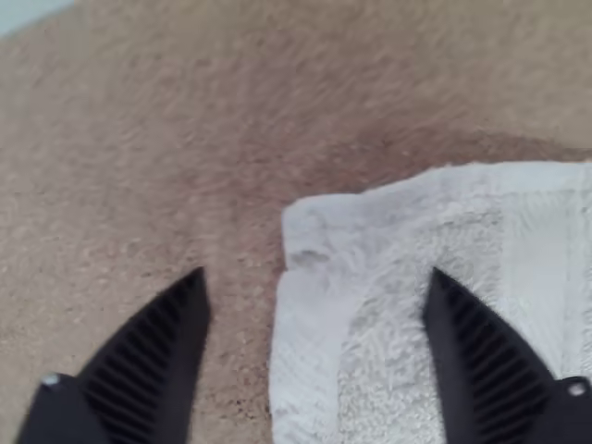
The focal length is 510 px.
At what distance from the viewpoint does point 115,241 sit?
0.122 metres

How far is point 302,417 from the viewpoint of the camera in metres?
0.121

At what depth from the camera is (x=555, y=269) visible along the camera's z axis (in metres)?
0.120

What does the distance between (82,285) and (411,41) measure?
0.350ft

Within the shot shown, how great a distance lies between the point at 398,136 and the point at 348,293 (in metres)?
0.039

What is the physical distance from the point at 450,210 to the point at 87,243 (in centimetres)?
9.3

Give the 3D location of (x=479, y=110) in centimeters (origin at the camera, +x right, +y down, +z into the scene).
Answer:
(4.0, -3.0, 12.0)

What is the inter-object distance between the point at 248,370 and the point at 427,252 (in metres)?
0.052

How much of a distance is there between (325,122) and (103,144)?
58 millimetres

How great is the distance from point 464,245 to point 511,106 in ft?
0.125

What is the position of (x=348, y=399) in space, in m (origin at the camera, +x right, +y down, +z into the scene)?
(0.007, 0.041, 0.120)

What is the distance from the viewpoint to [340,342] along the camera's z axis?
120 millimetres

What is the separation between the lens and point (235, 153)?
0.397ft

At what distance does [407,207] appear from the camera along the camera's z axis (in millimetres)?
119

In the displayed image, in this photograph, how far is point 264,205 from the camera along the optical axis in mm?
121

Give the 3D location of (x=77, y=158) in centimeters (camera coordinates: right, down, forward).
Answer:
(-6.5, -1.9, 12.2)

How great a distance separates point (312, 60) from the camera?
12.0 cm

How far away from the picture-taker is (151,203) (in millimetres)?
121
